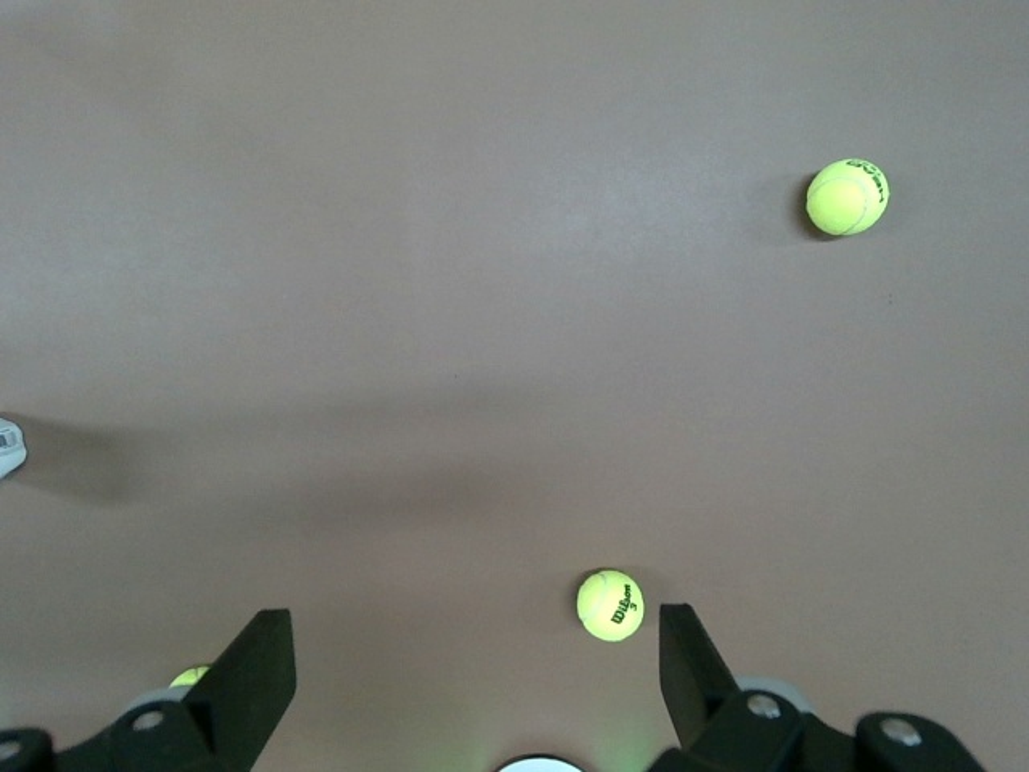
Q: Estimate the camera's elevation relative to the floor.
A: 63.0 cm
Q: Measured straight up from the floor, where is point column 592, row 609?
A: 5.1 cm
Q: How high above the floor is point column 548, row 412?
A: 0.0 cm
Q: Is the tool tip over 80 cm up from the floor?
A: No
